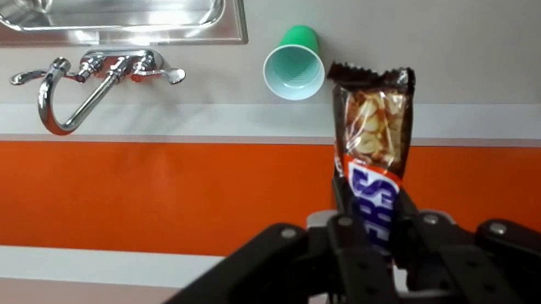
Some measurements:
Q: What depth does the camera see pixel (279,164) at in cm? Answer in JSON.
A: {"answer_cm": 67.6}
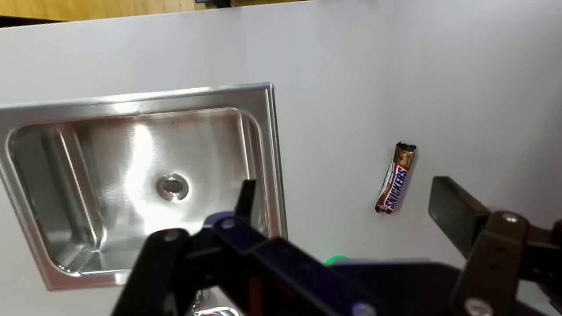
Q: What depth does the camera see the sink located at (175,103) at in cm? Answer in JSON.
A: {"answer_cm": 51.3}
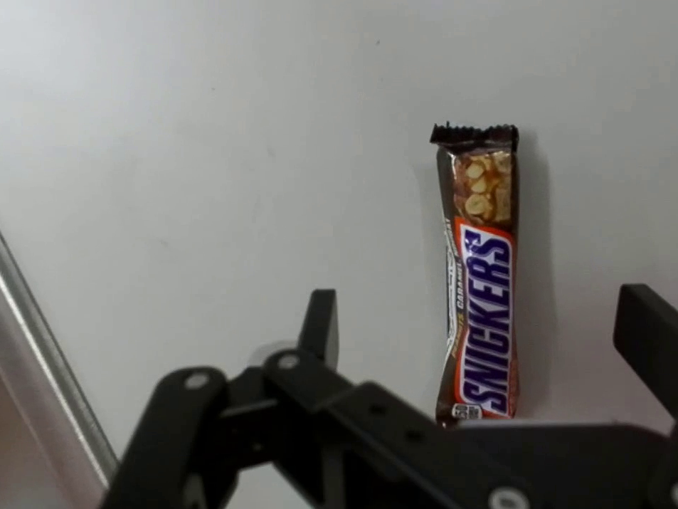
Q: What depth does the camera see the bar located at (485,282) at in cm? Answer in JSON.
A: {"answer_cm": 19.6}
